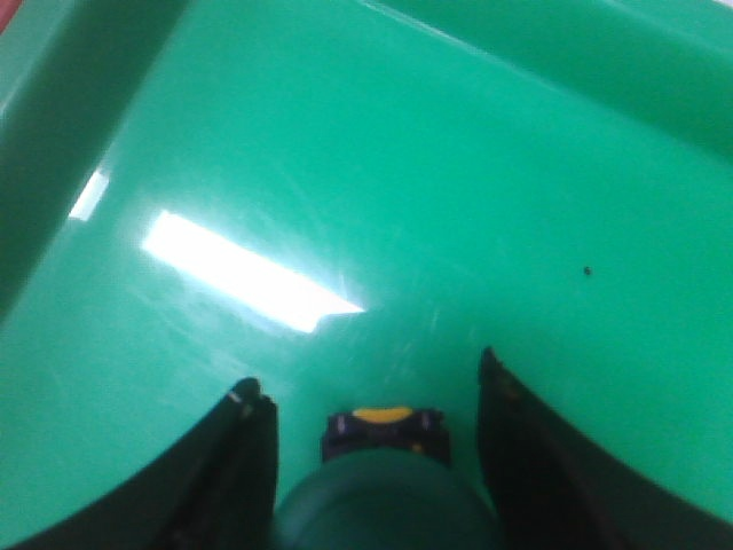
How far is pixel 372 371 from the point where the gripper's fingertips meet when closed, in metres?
0.052

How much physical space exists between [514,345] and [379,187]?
0.206 ft

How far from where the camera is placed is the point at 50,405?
0.554ft

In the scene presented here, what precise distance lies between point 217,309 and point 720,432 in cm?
15.1

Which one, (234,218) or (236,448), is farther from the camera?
(234,218)

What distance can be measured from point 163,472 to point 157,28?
5.89 inches

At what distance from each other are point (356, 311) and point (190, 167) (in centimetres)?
6.9

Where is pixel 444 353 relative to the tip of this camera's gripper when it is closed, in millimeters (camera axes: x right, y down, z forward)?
(21, -5, 52)

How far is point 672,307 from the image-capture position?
0.168m

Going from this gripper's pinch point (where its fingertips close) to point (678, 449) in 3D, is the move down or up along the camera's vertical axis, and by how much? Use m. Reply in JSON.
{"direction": "down", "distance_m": 0.022}

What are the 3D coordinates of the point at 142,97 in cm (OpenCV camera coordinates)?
(-7.1, -5.3, 18.3)

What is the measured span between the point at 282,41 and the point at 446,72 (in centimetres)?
5.4

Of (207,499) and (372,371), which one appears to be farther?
(372,371)

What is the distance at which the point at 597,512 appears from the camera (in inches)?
2.65

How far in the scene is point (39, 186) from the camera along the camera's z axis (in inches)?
6.68

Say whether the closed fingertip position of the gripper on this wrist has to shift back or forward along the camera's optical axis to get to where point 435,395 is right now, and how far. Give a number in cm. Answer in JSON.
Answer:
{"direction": "forward", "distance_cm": 5.0}

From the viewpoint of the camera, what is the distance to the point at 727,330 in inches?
6.56

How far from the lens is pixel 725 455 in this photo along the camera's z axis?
162 mm

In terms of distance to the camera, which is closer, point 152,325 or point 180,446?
point 180,446

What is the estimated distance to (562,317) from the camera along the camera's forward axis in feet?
0.552

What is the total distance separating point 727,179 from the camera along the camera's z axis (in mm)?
173

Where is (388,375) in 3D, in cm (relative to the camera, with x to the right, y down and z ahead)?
(0.8, 3.4, 16.8)

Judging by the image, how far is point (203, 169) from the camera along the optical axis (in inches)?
7.00

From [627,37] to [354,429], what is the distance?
0.126m

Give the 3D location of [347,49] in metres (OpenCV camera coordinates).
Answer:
(-0.005, -0.068, 0.182)
